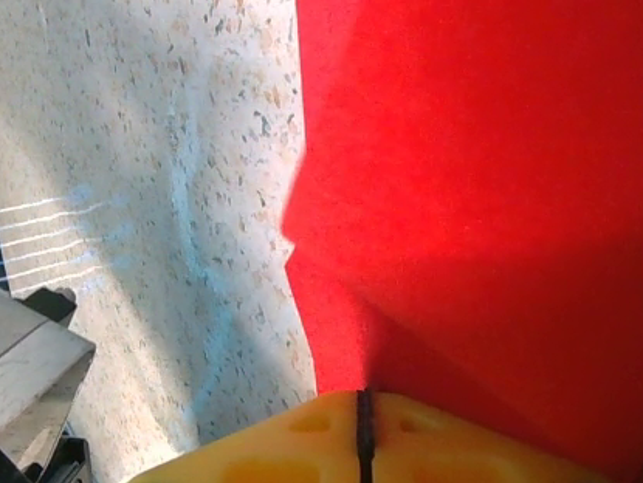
Q1. So how far away from us is pixel (605, 356) in this picture?
(a) 0.6 cm
(b) 1.4 cm
(c) 6.2 cm
(d) 2.9 cm
A1. (c) 6.2 cm

Q2. Which is further into the scene, pixel (496, 25) or pixel (189, 133)?
(a) pixel (189, 133)
(b) pixel (496, 25)
A2. (a) pixel (189, 133)

Q3. How far is the paper located at (558, 84) from me, looking through this camera?
(a) 5.7 cm
(b) 0.8 cm
(c) 1.6 cm
(d) 3.0 cm
A3. (a) 5.7 cm

Q4. Given pixel (445, 107) and pixel (251, 8), return the one closer to the camera.
(a) pixel (251, 8)
(b) pixel (445, 107)
A4. (b) pixel (445, 107)

